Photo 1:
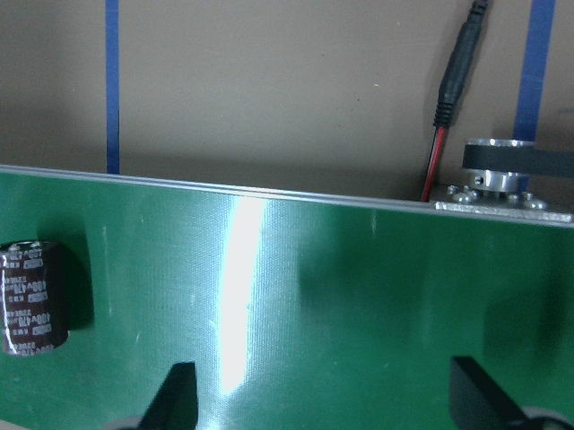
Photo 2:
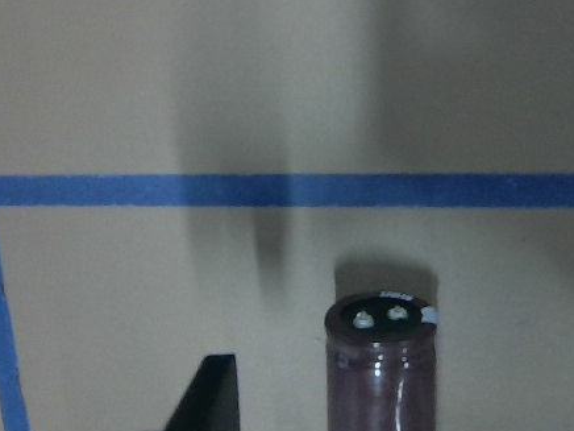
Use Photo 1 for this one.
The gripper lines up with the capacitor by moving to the left.
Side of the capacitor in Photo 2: right.
